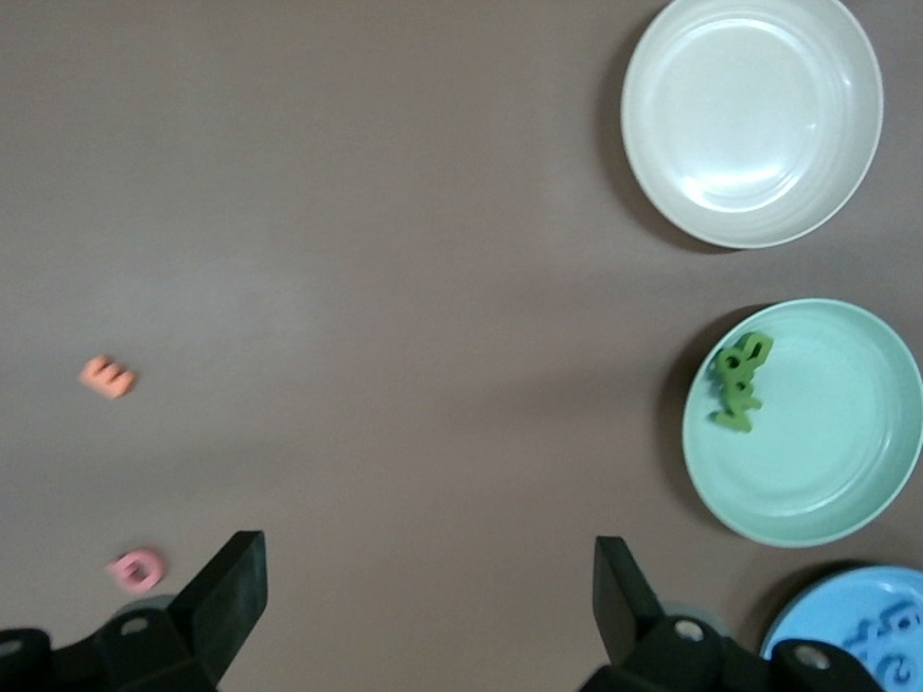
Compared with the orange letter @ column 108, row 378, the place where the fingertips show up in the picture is lower.
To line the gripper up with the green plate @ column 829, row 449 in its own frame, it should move 0.312 m to the right and 0.044 m down.
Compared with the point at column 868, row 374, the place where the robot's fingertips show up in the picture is lower.
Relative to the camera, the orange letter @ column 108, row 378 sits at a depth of 0.426 m.
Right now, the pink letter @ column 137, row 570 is 0.393 m from the gripper tips.
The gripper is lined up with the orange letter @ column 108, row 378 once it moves 0.265 m to the left and 0.019 m up.
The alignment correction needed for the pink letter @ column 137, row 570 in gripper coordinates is 0.253 m to the left and 0.137 m down.
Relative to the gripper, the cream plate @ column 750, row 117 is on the right.
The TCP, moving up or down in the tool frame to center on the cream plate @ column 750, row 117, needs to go 0.221 m up.
